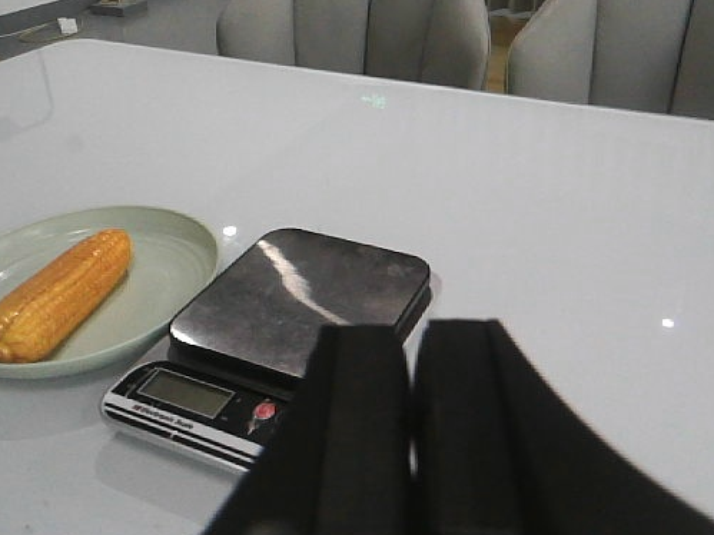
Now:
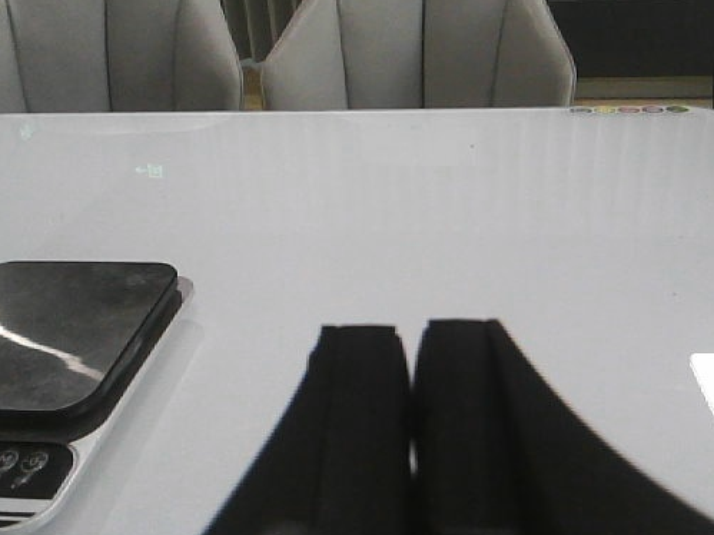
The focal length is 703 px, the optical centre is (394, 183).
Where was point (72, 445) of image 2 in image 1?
hidden
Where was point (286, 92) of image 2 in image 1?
[531, 70]
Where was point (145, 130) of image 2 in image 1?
[399, 101]
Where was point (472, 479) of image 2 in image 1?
on the gripper
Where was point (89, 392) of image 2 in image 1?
hidden
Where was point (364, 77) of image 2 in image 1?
[613, 64]
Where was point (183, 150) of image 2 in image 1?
[433, 129]
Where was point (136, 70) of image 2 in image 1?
[392, 31]
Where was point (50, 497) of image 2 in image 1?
hidden
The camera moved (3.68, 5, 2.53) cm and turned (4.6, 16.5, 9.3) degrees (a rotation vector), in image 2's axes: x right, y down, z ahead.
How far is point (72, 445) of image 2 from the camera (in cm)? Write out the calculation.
In image 1: hidden, so can't triangulate
Estimated depth ≈ 33.5 cm
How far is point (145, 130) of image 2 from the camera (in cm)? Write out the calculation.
In image 1: (399, 101)
Lens distortion: small
With the camera's turn undone = (399, 101) rotated by (-4.6, -16.5, -9.3) degrees = (183, 173)
Shift in y = 173 - 130 = 43 px
Pixels from centre = 173 - 183 = -10 px
Depth = (focal length * move down - pixels from centre * move ahead) / shift = (703 * 5 - (-10) * 2.53) / 43 = (3515 - (-25.3)) / 43 = 3540.3 / 43 = 82.3 cm
